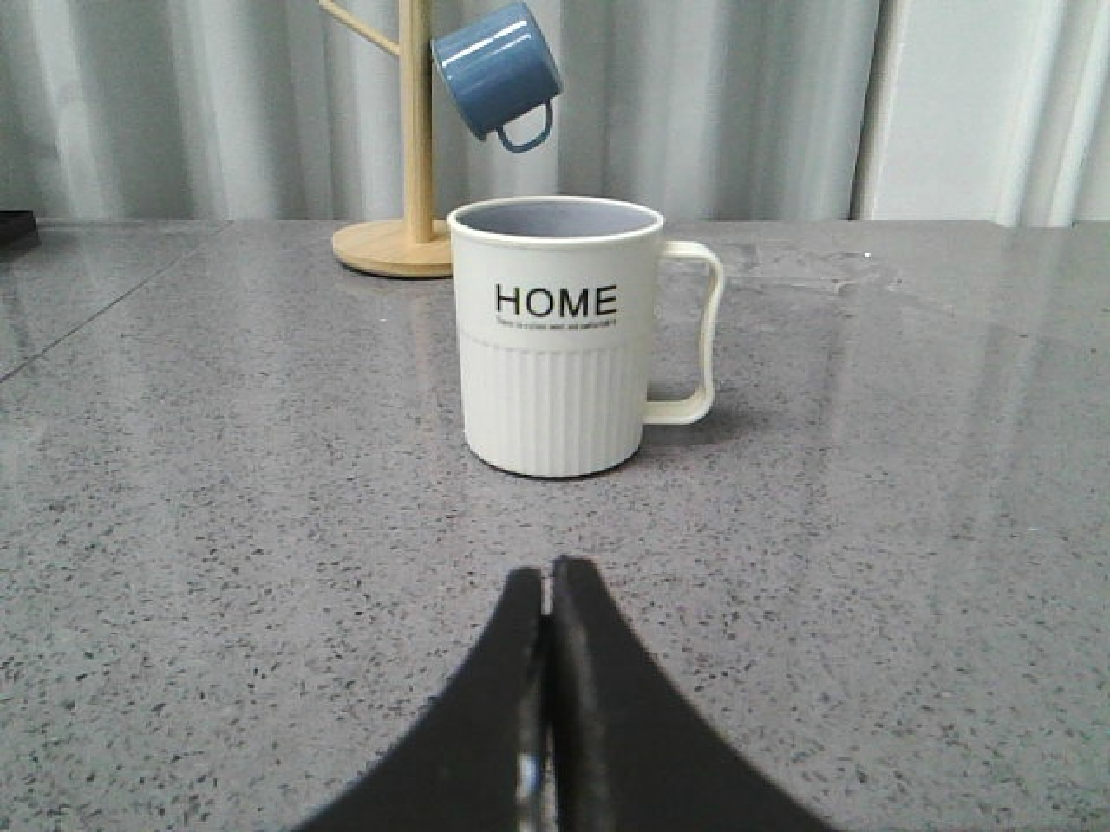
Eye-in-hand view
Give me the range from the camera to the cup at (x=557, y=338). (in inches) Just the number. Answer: 12.1
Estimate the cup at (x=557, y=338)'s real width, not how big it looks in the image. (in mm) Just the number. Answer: 103
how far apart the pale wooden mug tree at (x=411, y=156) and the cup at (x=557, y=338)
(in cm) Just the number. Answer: 34.7
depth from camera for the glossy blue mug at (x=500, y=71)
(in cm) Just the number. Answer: 55.3
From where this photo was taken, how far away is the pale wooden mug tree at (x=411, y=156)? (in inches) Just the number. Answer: 23.8
